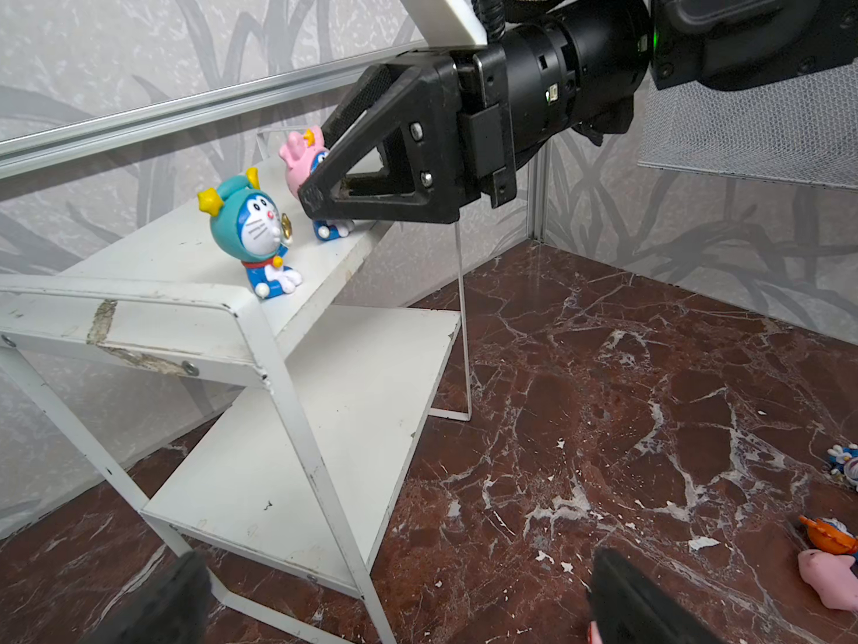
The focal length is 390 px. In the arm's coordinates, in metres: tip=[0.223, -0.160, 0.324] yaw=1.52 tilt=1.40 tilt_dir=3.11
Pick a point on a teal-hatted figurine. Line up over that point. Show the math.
Teal-hatted figurine: at (248, 224)
Spot straight below the gripper: below the picture
Offset right in the picture ~ -0.051 m
Offset up in the picture ~ 0.109 m
Picture right, in the arm's axes = (cos(yaw), sin(yaw)) = (cos(1.52), sin(1.52)) = (0.051, 0.999)
Picture up, in the arm's axes = (-sin(yaw), cos(yaw)) = (-0.999, 0.051)
Move = offset right * picture right + offset up * picture up = -0.051 * (0.051, 0.999) + 0.109 * (-0.999, 0.051) = (-0.111, -0.045) m
Target = tip + move = (0.223, -0.160) + (-0.111, -0.045) = (0.112, -0.205) m
Distance to move = sqrt((-0.111)**2 + (-0.045)**2) = 0.120 m
Lined up already (within 0.02 m)? 0.120 >= 0.02, so no
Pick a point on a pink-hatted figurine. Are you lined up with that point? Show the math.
Pink-hatted figurine: at (823, 570)
Spot straight below the gripper: below the picture
Offset right in the picture ~ 0.319 m
Offset up in the picture ~ 0.111 m
Picture right, in the arm's axes = (cos(yaw), sin(yaw)) = (cos(1.52), sin(1.52)) = (0.051, 0.999)
Picture up, in the arm's axes = (-sin(yaw), cos(yaw)) = (-0.999, 0.051)
Move = offset right * picture right + offset up * picture up = 0.319 * (0.051, 0.999) + 0.111 * (-0.999, 0.051) = (-0.095, 0.324) m
Target = tip + move = (0.223, -0.160) + (-0.095, 0.324) = (0.128, 0.164) m
Distance to move = sqrt((-0.095)**2 + 0.324**2) = 0.338 m
Lined up (within 0.02 m)? 0.338 >= 0.02, so no
